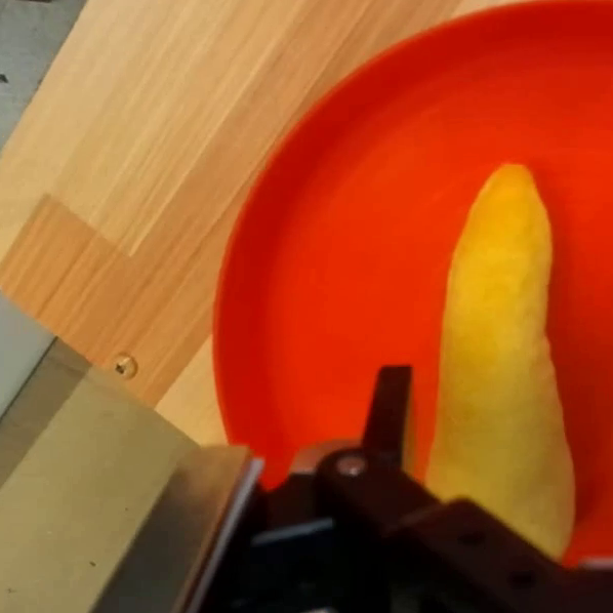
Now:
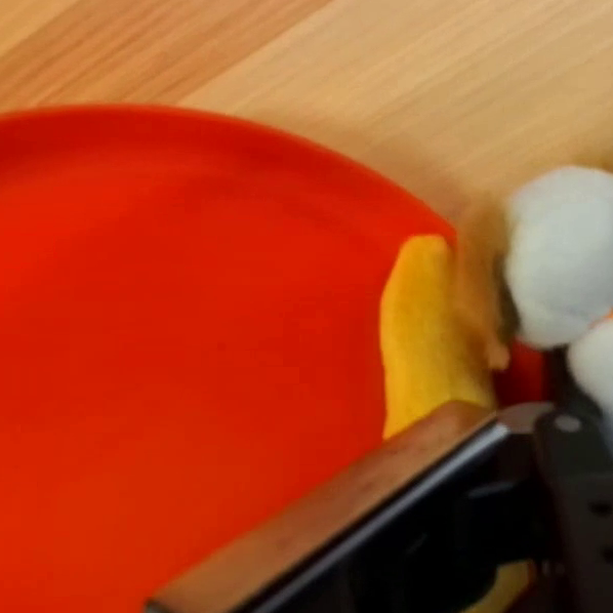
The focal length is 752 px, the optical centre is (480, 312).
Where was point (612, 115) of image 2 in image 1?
out of view
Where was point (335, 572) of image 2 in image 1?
on the gripper
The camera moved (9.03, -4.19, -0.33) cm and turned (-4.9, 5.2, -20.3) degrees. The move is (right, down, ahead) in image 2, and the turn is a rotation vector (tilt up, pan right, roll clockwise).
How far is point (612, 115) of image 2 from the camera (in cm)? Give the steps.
Same point in image 1: out of view, so can't triangulate
Estimated depth ≈ 16.4 cm
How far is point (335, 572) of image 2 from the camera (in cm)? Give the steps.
Same point in image 1: it moves with the camera, so can't triangulate
Estimated depth ≈ 9.3 cm
